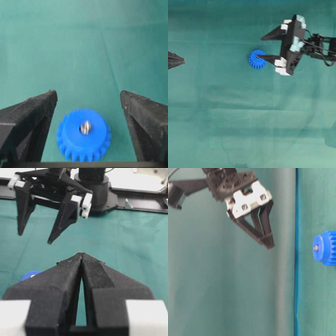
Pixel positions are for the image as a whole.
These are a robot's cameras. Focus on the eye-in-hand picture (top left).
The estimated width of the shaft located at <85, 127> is 12mm.
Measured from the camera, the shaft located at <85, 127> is 251mm away.
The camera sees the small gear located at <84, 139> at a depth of 246mm.
